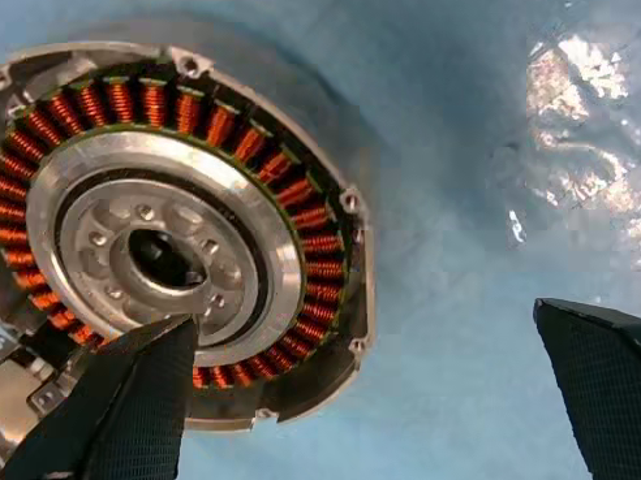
[request] Please estimate how far the point at (18, 34) lies from the motor housing at (147, 224). Use cm.
[reply] 6.3 centimeters
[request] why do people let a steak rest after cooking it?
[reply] resting helps the meat hold on to its juices when you cut it.
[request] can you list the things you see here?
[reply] a round metal motor part with copper windings, two black gripper fingers and a shiny blue surface.
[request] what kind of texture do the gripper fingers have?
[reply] they have a fine grid-like texture.
[request] Give the depth of the motor housing at (147, 224) relative to the camera. Use cm.
[reply] 11.1 centimeters
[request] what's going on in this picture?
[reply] an open motor with a ring of copper coils sits on a light blue surface, with two dark gripper fingers reaching in from the bottom left and the right.
